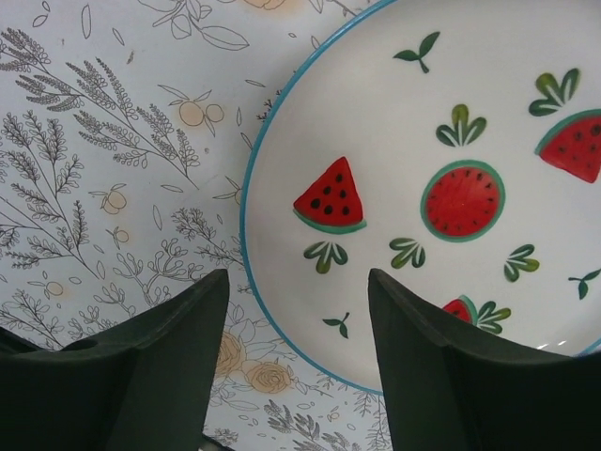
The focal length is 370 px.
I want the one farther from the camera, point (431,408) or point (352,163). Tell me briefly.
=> It would be point (352,163).
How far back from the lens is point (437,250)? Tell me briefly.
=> I'd say 7.3 inches.
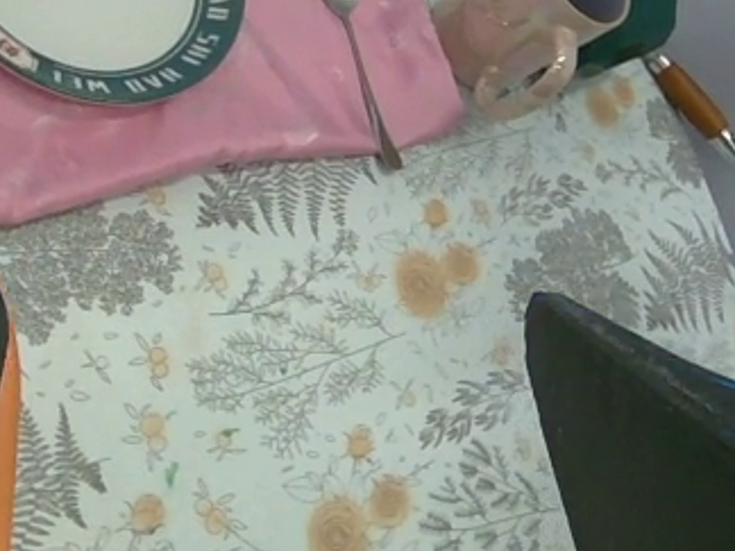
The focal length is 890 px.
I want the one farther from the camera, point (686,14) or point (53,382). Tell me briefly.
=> It would be point (686,14).
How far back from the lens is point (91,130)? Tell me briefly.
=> I'd say 18.6 inches.
